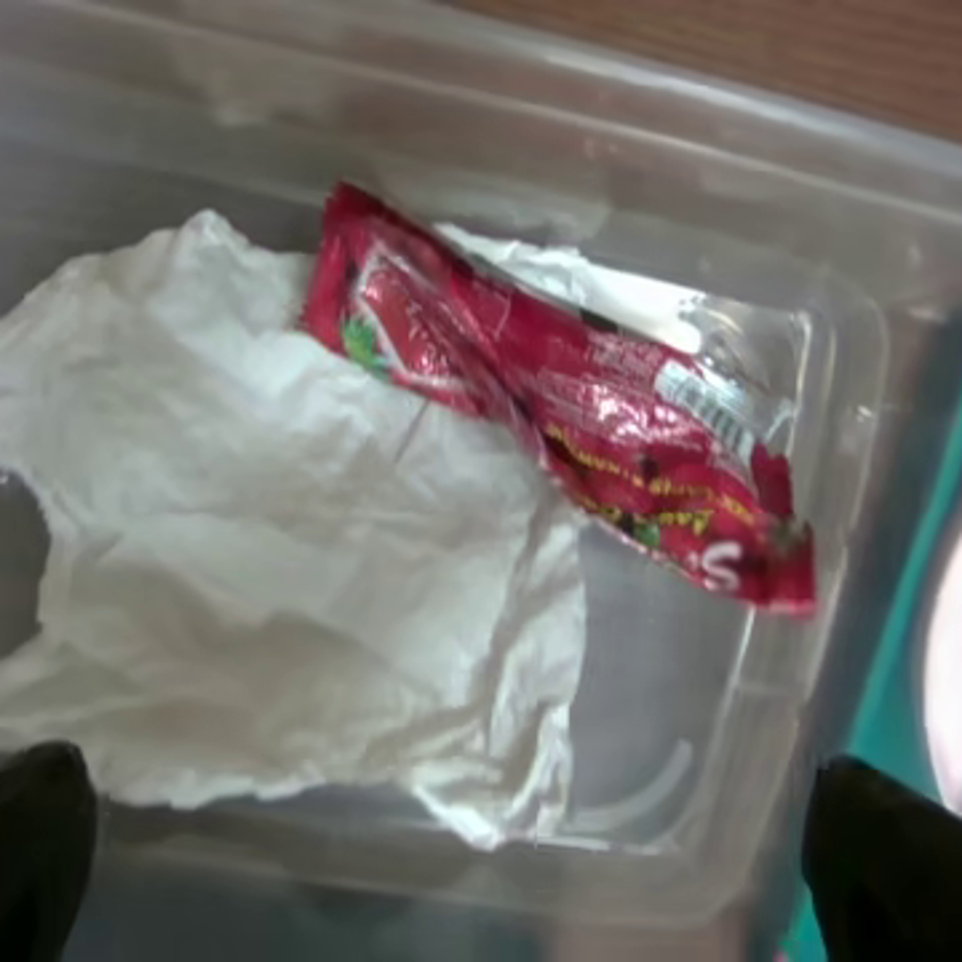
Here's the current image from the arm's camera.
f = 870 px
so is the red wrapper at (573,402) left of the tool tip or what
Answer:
No.
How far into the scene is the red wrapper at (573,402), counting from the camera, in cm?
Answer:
20.6 cm.
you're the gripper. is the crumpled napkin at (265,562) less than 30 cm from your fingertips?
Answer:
Yes.
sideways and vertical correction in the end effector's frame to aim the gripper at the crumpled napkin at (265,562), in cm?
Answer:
Left 4.2 cm, down 3.1 cm.
